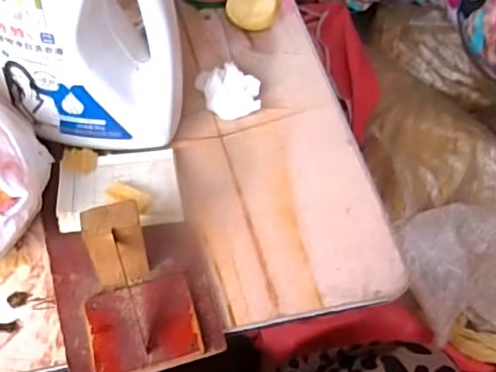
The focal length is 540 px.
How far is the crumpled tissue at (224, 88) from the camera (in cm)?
51.9
